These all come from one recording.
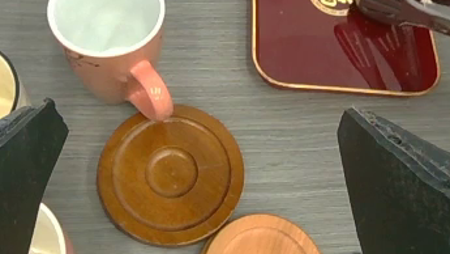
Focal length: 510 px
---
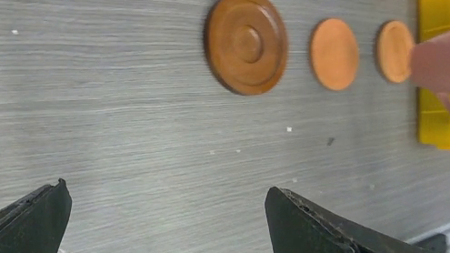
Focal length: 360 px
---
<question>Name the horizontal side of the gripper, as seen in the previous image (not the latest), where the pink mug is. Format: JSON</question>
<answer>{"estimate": "left"}</answer>
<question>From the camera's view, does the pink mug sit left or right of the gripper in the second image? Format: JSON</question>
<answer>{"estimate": "right"}</answer>
